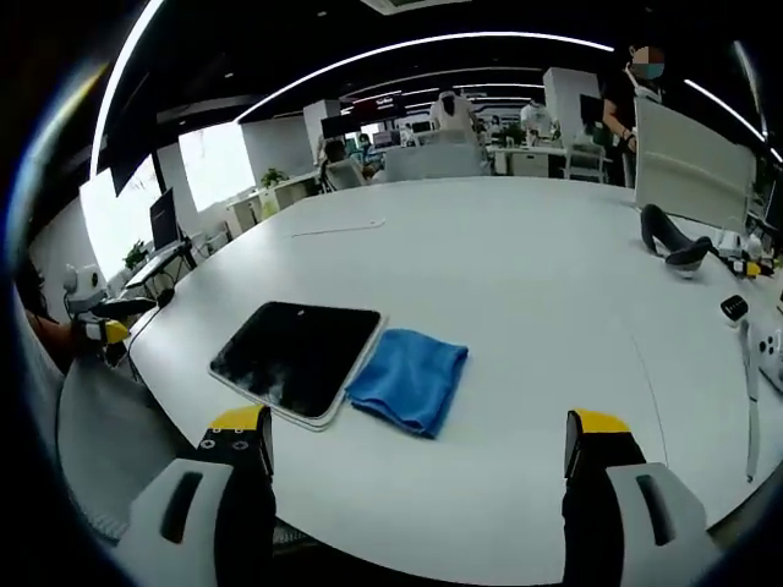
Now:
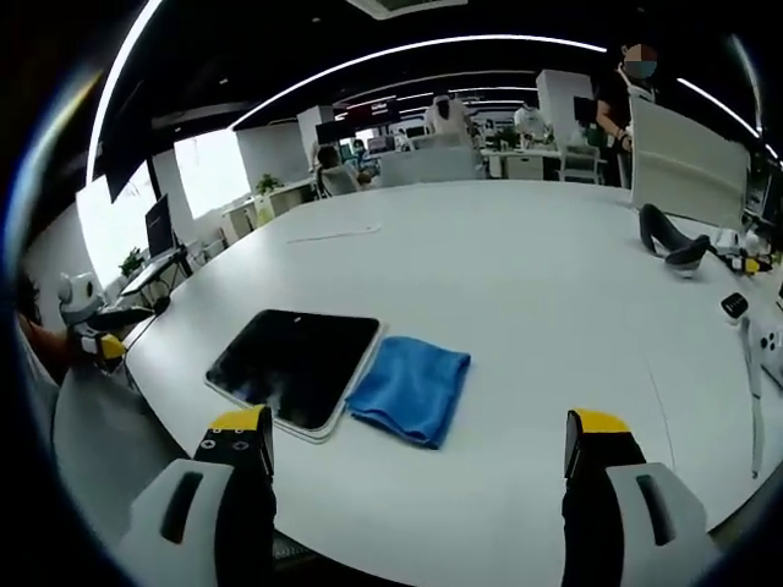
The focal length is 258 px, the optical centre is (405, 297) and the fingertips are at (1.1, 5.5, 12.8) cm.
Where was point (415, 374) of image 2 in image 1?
[413, 366]
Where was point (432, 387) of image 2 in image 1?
[429, 378]
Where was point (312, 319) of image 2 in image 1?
[315, 312]
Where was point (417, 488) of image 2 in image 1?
[413, 477]
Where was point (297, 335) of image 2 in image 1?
[300, 328]
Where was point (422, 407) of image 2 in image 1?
[419, 398]
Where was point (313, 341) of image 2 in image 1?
[316, 334]
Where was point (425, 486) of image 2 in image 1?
[421, 474]
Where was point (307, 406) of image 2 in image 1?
[308, 397]
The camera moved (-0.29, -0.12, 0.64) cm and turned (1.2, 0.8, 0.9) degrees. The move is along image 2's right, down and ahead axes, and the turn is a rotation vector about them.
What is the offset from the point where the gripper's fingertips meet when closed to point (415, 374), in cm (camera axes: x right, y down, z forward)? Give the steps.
Same point in image 1: (413, 366)
Lens distortion: small
Without the rotation = (413, 366) rotated by (-1.2, -0.8, -0.9) degrees = (411, 372)
Parallax in x = 411 - 415 = -4 px, too small to triangulate
Depth by eye: about 21.9 cm
Right of the camera: about 0.9 cm
Down from the camera: about 6.8 cm
Offset = (right, down, depth) - fingertips = (0.9, 6.8, 21.9) - (1.1, 5.5, 12.8) = (-0.2, 1.3, 9.1) cm
Would closing now pinch that exact spot? no
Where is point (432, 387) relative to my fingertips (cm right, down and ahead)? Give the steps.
Same point in image 1: (429, 378)
Lens distortion: small
Without the rotation = (429, 378) rotated by (-1.2, -0.8, -0.9) degrees = (427, 384)
Parallax in x = 427 - 432 = -5 px, too small to triangulate
Depth by eye: about 20.9 cm
Right of the camera: about 2.3 cm
Down from the camera: about 7.6 cm
Offset = (right, down, depth) - fingertips = (2.3, 7.6, 20.9) - (1.1, 5.5, 12.8) = (1.2, 2.1, 8.1) cm
Would closing now pinch that exact spot? no
